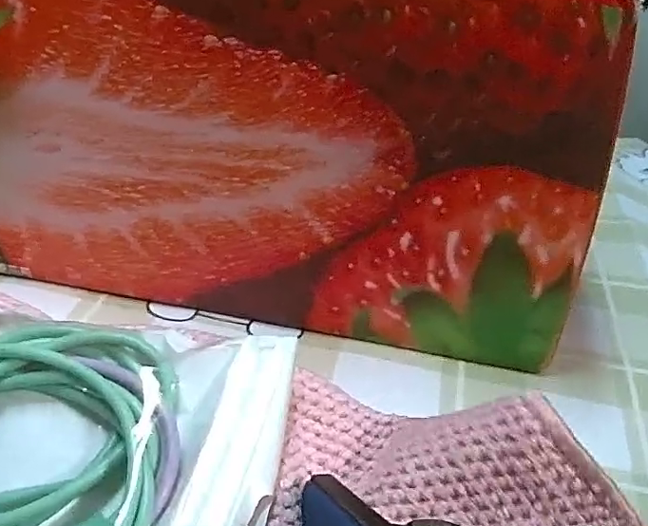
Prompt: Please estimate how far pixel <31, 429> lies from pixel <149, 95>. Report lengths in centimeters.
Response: 10.6cm

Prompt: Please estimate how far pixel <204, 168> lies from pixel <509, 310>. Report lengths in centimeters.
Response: 10.8cm

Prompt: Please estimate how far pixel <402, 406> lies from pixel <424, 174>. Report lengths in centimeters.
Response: 7.1cm

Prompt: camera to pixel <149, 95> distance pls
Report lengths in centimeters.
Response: 20.9cm

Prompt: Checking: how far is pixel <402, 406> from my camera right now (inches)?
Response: 8.6in

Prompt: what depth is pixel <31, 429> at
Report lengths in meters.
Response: 0.161m

